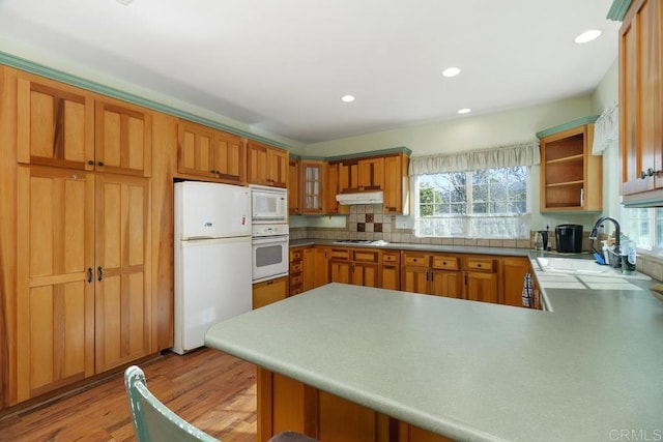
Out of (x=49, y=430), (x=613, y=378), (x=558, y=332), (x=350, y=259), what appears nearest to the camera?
(x=613, y=378)

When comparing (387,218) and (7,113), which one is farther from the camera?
(387,218)

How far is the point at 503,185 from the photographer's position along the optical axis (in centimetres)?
370

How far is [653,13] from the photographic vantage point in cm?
102

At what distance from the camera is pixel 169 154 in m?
2.70

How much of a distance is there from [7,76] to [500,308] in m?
3.02

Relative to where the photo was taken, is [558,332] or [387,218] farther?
[387,218]

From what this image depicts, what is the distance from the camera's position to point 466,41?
2188 mm

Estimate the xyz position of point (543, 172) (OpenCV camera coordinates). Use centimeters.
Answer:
(235, -54, 331)

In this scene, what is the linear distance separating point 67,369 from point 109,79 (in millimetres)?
2384

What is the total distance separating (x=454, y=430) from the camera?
1.74 ft

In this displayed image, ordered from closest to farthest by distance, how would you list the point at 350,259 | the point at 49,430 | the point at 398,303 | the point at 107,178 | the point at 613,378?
the point at 613,378 < the point at 398,303 < the point at 49,430 < the point at 107,178 < the point at 350,259

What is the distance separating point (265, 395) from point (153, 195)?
2159 millimetres

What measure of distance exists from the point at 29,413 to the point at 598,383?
2981mm

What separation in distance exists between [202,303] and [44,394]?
1153 millimetres

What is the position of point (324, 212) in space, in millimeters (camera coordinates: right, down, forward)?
(-106, -131, 4715)

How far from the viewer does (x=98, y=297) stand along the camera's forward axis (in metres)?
2.26

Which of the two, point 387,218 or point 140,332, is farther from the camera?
point 387,218

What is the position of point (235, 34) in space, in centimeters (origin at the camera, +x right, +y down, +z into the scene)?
(-67, -131, 210)

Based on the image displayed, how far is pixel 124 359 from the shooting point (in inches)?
95.1

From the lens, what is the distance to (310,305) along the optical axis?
1278 millimetres

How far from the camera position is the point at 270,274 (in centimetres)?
365

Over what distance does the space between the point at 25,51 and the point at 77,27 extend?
1.98ft
